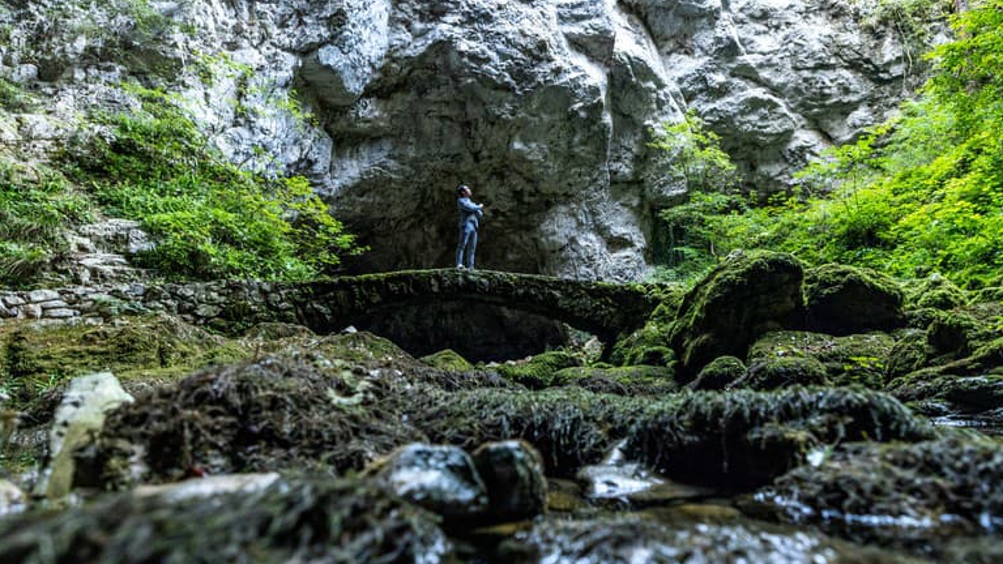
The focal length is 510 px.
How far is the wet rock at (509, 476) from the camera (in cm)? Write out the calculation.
Edge pixels: (501, 441), (525, 519)
True span ≈ 30.7 cm
Span in the image = √((525 - 501)² + (519 - 441)²) = 82 px
Depth = focal length × true span / span in the image = 510 × 30.7 / 82 = 190.9 cm
